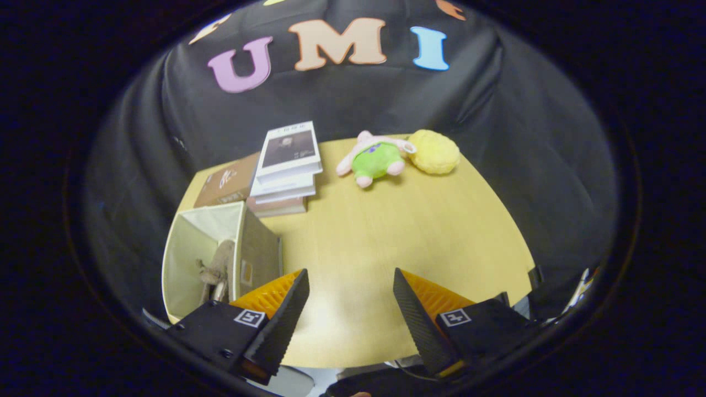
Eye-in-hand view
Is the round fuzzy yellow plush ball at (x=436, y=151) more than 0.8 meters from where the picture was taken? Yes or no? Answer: No.
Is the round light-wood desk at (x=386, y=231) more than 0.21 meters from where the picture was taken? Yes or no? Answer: Yes.
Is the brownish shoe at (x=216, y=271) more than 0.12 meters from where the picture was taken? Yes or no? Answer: Yes.
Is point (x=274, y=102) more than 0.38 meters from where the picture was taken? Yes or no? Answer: Yes.
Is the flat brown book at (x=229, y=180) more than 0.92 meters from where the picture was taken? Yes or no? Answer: No.
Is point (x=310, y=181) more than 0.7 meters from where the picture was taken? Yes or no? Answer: No.
